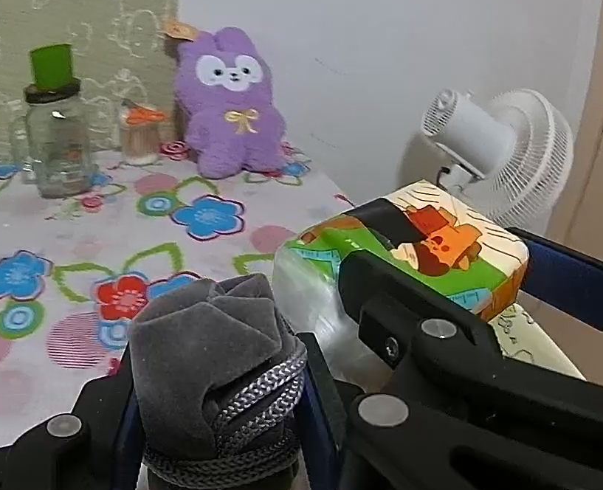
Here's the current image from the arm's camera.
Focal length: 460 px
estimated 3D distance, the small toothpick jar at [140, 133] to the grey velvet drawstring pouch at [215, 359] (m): 0.55
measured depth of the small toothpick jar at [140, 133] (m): 0.56
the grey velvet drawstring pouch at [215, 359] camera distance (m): 0.08
